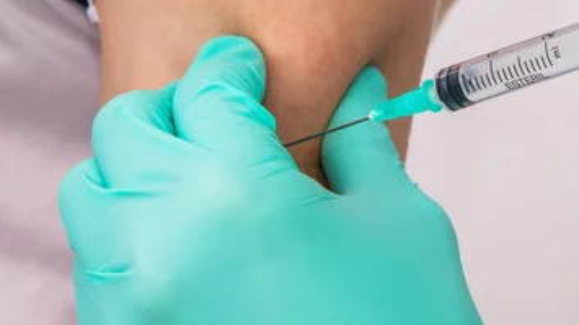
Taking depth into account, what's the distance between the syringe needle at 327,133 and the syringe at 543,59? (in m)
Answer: 0.054
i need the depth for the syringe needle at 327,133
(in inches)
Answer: 11.9
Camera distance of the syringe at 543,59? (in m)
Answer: 0.316
